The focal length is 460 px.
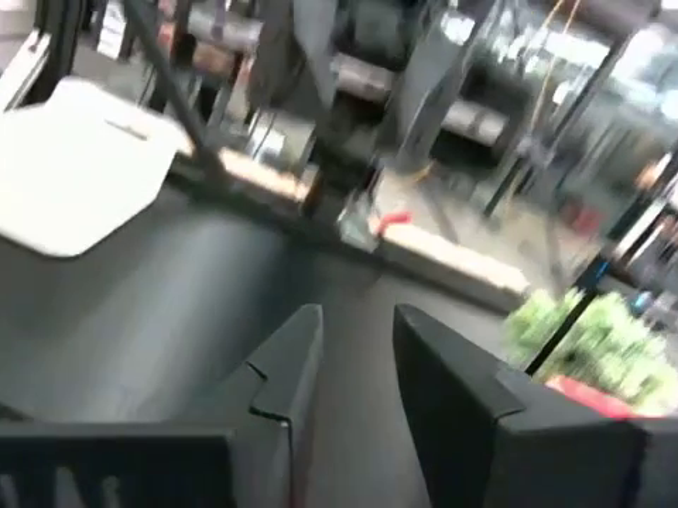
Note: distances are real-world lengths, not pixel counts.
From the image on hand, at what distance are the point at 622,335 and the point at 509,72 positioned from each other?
0.898 feet

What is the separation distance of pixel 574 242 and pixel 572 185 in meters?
0.554

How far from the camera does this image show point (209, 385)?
334 mm

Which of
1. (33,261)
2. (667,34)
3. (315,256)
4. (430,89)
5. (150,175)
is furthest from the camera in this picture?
(667,34)

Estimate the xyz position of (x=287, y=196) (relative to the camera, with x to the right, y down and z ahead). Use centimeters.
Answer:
(-7.3, -8.0, 64.3)

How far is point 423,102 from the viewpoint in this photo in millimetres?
217

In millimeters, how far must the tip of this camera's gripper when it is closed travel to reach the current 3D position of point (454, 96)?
164

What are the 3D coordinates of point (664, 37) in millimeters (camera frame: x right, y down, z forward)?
(2849, -1898, 4075)

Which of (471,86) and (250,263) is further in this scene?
(250,263)

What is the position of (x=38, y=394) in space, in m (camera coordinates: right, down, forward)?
(-0.182, 0.085, 0.270)

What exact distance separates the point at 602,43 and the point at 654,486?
16.830 feet

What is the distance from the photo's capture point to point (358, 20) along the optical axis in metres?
0.235

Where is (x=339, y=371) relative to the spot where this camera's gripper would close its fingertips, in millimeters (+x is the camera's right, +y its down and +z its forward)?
(-7, 88, 304)

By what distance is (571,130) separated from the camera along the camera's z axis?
437.5cm

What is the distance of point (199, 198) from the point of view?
1.936 feet

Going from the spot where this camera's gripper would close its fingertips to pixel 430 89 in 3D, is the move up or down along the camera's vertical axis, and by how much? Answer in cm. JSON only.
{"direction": "up", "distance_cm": 9.6}

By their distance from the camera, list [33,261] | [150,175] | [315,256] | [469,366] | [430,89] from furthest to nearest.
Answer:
[315,256], [150,175], [33,261], [430,89], [469,366]

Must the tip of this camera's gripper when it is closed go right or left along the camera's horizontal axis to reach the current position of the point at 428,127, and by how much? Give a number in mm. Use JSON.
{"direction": "right", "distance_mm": 38}

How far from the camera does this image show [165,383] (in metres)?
0.320

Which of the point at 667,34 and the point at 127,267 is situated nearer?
the point at 127,267

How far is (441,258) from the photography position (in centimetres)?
71.1

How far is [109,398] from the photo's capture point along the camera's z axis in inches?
11.39

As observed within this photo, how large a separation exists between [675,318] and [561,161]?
1863mm

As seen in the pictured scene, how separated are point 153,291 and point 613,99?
483.3cm

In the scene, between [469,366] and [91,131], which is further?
[91,131]

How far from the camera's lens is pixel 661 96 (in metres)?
4.193

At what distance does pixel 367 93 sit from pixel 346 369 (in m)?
0.260
